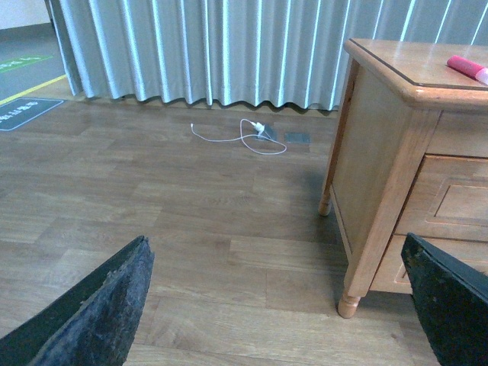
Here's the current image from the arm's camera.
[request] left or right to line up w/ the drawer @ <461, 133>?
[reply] right
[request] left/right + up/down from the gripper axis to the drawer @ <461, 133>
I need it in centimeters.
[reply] right: 28.6; down: 7.0
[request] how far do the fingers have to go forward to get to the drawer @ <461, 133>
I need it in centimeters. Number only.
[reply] 31.1
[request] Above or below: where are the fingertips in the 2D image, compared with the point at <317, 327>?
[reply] above
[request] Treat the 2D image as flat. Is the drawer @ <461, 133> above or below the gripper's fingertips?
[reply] above
